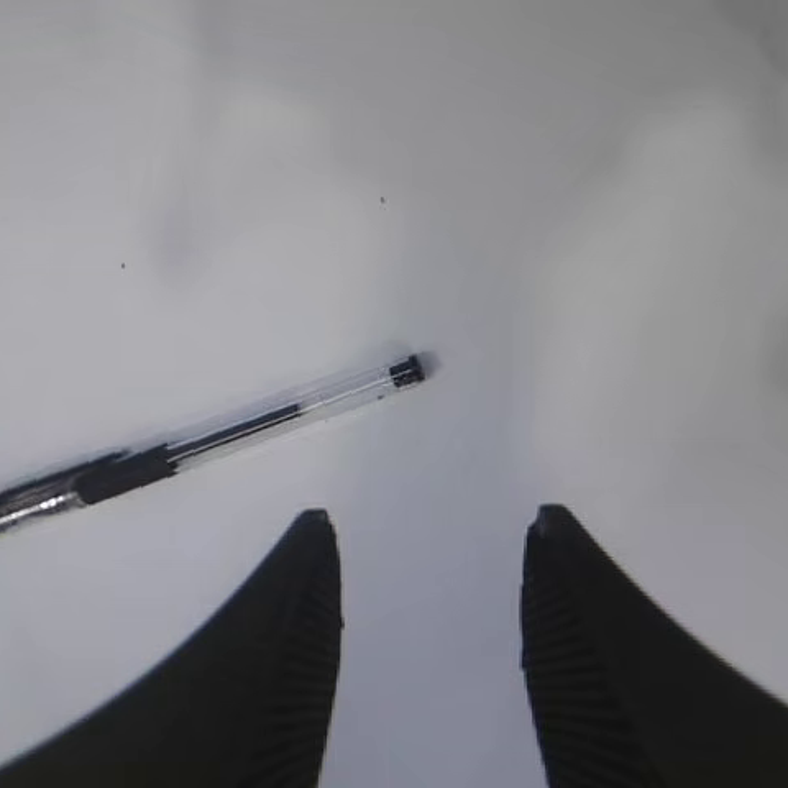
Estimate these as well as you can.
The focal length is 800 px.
how far forward along the gripper's axis is the pen at pixel x=242, y=429 relative to the finger tips
Answer in inches. Answer: 4.6 inches
Does the pen at pixel x=242, y=429 appear on the left or right relative to the tool tip? Answer: Left
